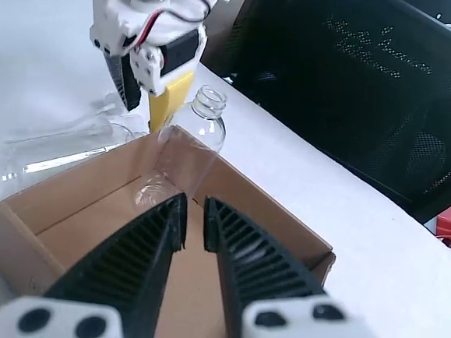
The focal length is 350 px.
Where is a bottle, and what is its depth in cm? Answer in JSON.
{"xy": [192, 135], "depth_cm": 21.3}
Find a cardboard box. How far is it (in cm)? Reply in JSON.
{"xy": [50, 224], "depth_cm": 22.5}
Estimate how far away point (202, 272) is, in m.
0.25
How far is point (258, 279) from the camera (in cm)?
8.7
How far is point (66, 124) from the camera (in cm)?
33.1
